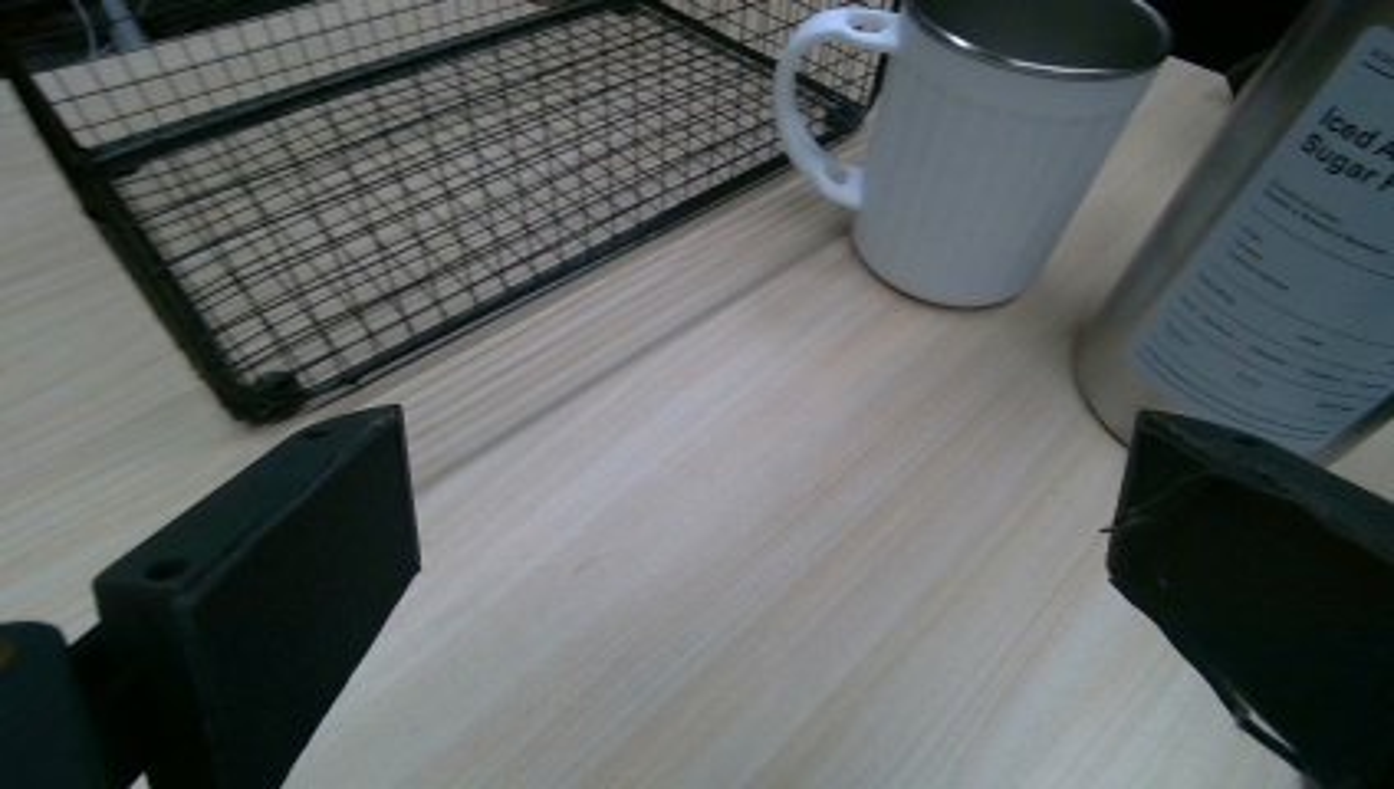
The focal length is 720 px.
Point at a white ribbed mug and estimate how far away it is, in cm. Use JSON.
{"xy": [991, 149], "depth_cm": 23.3}
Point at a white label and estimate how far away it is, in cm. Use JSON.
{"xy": [1283, 313], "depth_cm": 19.1}
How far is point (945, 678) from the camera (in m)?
0.195
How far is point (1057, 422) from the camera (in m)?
0.255
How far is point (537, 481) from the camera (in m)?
0.229
